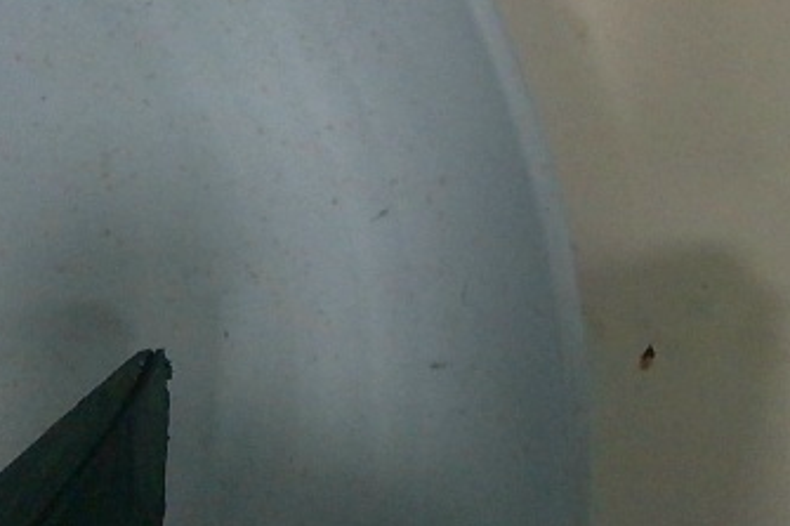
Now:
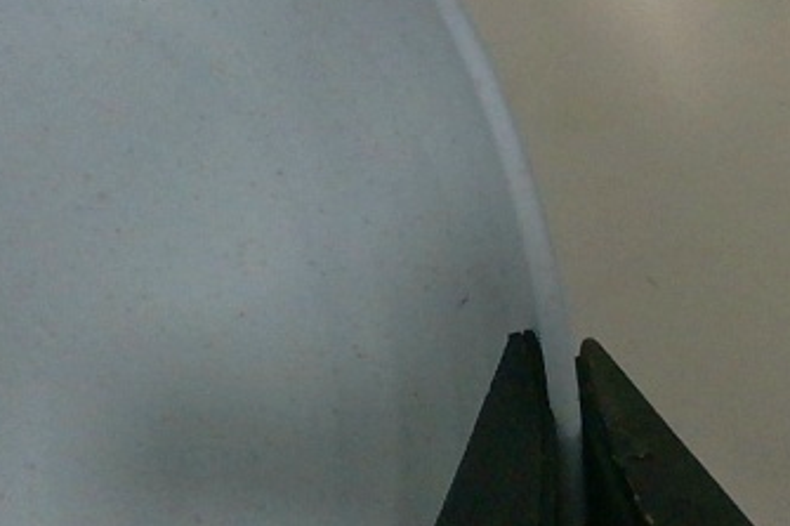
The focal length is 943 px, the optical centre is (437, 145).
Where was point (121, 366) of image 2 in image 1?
out of view
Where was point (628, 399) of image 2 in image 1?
on the gripper
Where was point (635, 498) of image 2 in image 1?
on the gripper
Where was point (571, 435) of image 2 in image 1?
on the gripper
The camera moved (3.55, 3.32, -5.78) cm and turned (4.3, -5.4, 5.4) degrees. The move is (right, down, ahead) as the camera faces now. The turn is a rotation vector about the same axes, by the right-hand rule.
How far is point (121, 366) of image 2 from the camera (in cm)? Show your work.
In image 1: out of view, so can't triangulate
Depth by eye ≈ 13.2 cm
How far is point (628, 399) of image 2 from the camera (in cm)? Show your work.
In image 1: it moves with the camera, so can't triangulate
Depth by eye ≈ 8.6 cm
